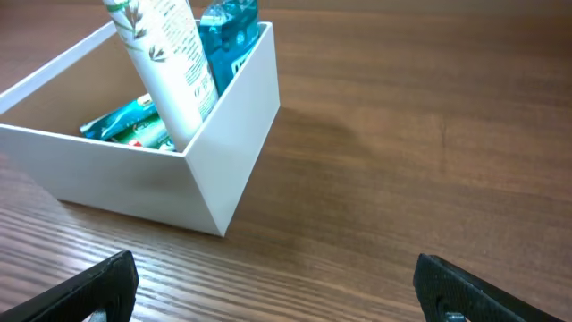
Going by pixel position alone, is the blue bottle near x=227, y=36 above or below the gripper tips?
The blue bottle near x=227, y=36 appears above the gripper tips in the camera image.

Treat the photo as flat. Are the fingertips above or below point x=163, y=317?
The fingertips appear above point x=163, y=317 in the photo.

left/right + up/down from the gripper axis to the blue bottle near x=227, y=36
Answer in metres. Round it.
Move the gripper 0.05 metres left and 0.07 metres up.

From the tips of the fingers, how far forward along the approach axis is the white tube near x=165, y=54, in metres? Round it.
0.11 metres or so.

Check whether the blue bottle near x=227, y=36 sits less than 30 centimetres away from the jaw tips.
Yes

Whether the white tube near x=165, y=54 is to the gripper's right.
No

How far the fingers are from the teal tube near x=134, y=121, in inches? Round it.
I'd put it at 10 inches.

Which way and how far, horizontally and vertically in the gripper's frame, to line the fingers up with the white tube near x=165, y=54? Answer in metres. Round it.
The alignment correction needed for the white tube near x=165, y=54 in the gripper's frame is 0.07 metres left and 0.06 metres up.

